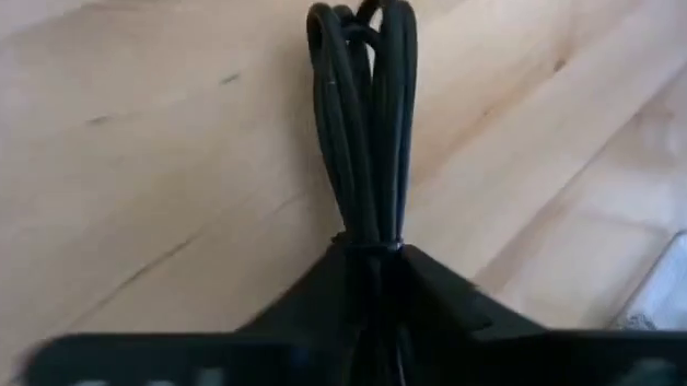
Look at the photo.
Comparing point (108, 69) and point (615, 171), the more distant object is point (615, 171).
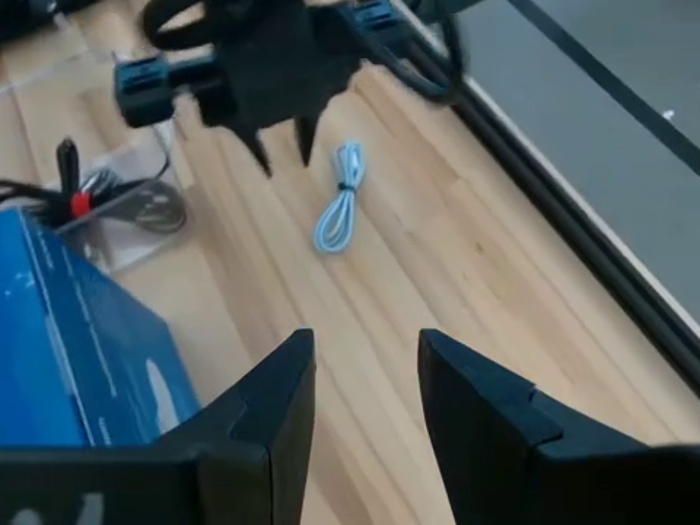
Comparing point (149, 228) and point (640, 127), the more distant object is point (640, 127).
